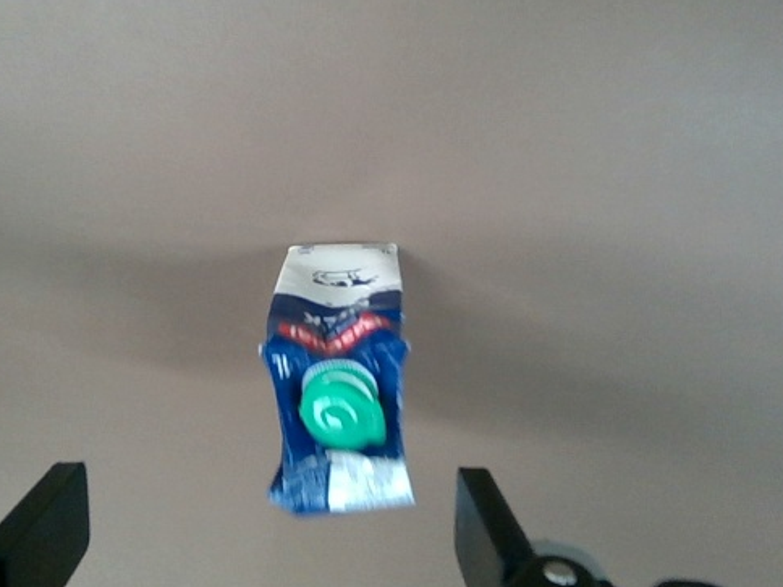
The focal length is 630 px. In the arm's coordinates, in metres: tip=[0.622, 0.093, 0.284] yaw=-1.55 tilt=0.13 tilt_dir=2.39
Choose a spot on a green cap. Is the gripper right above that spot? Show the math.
Green cap: at (342, 414)
Where the gripper would land: (316, 332)
Error right in the image ~ 0.013 m
Error up in the image ~ -0.022 m
Image right, in the arm's axes = (cos(yaw), sin(yaw)) = (cos(-1.55), sin(-1.55)) = (0.021, -1.000)
Image up, in the arm's axes = (-sin(yaw), cos(yaw)) = (1.000, 0.021)
Move = error right * image right + error up * image up = 0.013 * (0.021, -1.000) + (-0.022) * (1.000, 0.021) = (-0.022, -0.013) m
New position = tip + move = (0.622, 0.093) + (-0.022, -0.013) = (0.600, 0.080) m
Distance to move = sqrt((-0.022)**2 + (-0.013)**2) = 0.026 m
Lined up (within 0.02 m)? 0.026 >= 0.02, so no
